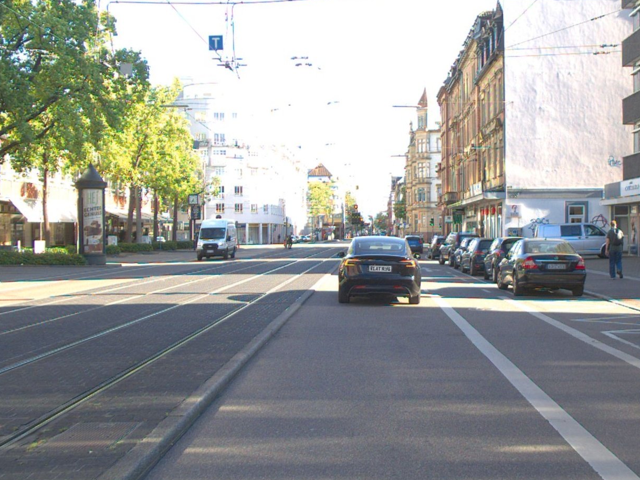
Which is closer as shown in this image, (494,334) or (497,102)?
(494,334)

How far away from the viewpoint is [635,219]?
4542 centimetres

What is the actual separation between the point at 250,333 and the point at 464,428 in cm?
578

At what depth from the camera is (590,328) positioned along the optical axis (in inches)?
543

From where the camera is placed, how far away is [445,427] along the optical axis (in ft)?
21.6

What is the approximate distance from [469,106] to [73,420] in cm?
6365

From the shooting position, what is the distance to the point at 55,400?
24.3 ft

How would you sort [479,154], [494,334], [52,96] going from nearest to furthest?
[494,334]
[52,96]
[479,154]

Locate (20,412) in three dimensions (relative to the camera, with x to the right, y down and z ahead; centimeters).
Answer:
(-236, 130, 694)

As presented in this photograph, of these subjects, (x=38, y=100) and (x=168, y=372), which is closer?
(x=168, y=372)

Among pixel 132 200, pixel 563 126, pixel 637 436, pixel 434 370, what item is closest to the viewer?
pixel 637 436

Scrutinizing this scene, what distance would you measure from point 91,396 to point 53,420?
0.87 m

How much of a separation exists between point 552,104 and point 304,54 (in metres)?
34.9

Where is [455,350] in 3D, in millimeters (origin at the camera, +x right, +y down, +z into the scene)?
(1767, 1366, 10945)

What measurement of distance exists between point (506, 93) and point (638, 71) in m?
10.0

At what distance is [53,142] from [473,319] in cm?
4522

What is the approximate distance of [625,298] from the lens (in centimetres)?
2014

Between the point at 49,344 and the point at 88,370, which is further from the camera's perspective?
the point at 49,344

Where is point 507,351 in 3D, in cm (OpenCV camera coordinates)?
(244, 138, 1085)

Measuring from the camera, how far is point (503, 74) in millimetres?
52828

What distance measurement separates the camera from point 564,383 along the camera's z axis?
8539 mm

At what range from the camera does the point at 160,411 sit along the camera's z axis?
272 inches

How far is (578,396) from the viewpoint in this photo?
784 cm
